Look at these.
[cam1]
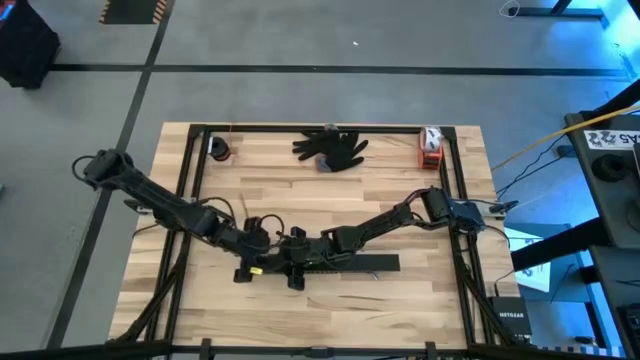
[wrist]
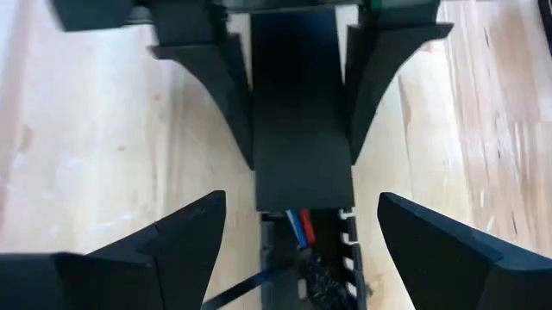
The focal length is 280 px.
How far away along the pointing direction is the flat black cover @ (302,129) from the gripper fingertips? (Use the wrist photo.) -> 0.044 meters
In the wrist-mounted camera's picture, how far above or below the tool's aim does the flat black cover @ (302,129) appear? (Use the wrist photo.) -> up by 0.020 meters
